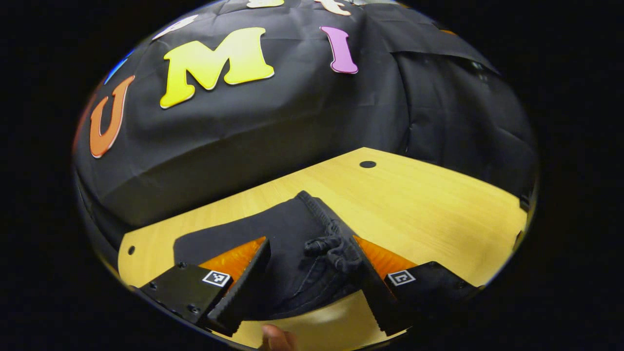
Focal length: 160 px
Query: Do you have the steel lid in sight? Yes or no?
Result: no
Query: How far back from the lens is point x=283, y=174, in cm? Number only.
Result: 48.7
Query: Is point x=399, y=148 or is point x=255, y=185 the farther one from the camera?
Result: point x=399, y=148
